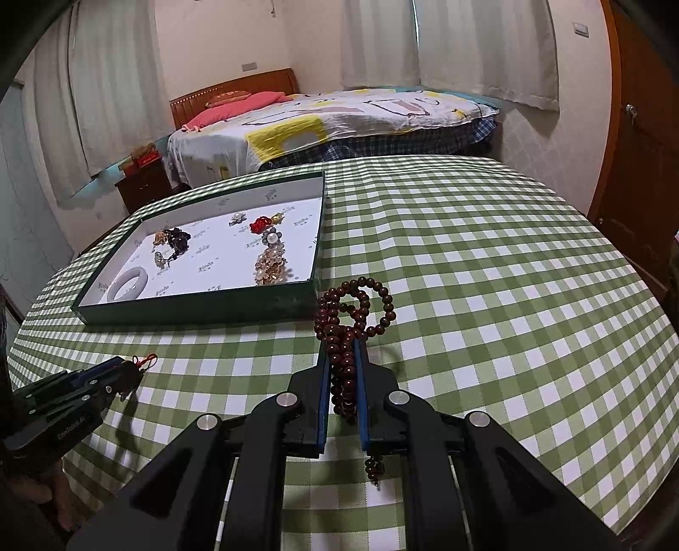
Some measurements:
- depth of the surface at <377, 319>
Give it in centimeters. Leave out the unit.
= 18.3
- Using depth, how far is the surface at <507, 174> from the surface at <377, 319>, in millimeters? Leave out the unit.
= 401
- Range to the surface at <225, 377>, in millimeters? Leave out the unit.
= 159
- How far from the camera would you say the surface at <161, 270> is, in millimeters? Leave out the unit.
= 266
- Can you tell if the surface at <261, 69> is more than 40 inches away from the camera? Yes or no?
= yes
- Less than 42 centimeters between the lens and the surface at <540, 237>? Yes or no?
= yes
